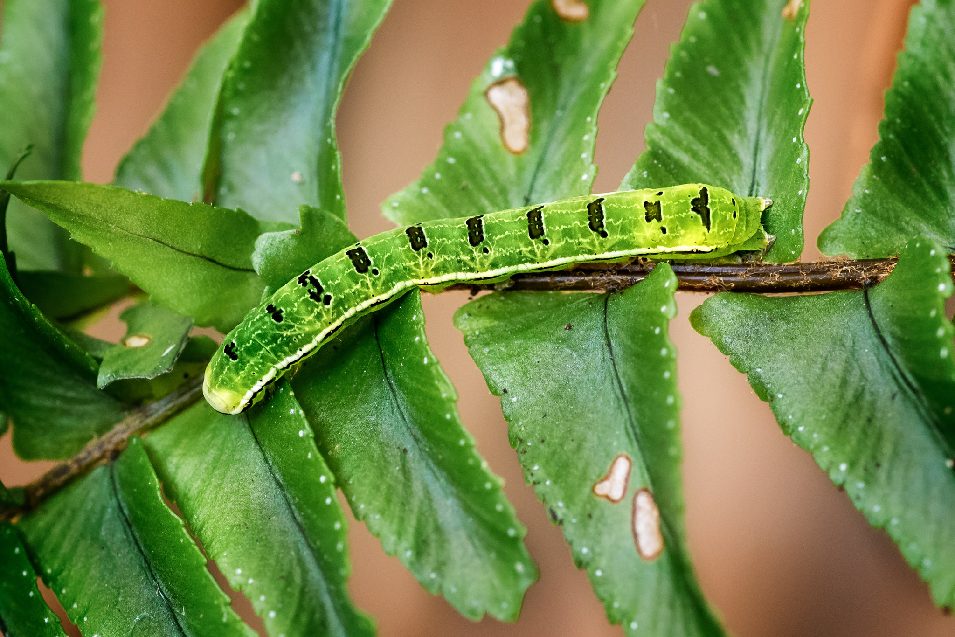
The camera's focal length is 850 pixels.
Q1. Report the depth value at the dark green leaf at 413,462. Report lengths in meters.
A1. 0.06

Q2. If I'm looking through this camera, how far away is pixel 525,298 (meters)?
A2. 0.06

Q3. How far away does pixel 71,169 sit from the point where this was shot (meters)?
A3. 0.07

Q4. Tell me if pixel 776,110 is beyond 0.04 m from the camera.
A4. Yes

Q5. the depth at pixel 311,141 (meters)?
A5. 0.07

